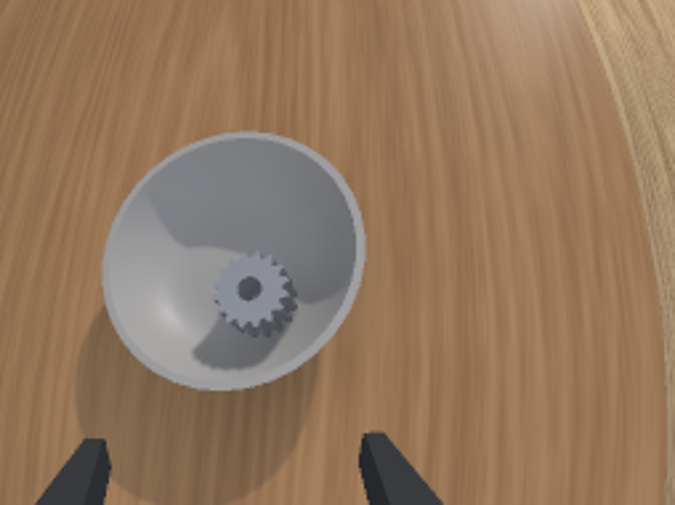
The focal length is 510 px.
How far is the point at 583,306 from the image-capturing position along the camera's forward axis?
6.94 inches

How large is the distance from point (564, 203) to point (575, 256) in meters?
0.022

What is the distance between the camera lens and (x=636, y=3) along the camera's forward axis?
3.316 feet

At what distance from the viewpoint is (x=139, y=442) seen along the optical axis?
174 millimetres

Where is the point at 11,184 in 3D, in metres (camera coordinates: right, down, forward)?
(-0.169, -0.035, 0.225)

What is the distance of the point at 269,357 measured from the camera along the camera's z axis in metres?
0.168

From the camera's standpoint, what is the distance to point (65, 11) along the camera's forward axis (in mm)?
271

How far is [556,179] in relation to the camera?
0.195 m

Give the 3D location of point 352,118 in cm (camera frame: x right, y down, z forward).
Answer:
(0.7, -5.8, 21.4)

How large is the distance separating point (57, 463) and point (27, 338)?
59 mm

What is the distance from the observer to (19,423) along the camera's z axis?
0.180 metres

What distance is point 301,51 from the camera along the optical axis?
0.757 ft

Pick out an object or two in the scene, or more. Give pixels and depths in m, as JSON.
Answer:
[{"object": "bowl", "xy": [221, 221], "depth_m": 0.199}, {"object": "gear", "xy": [245, 285], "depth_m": 0.173}]
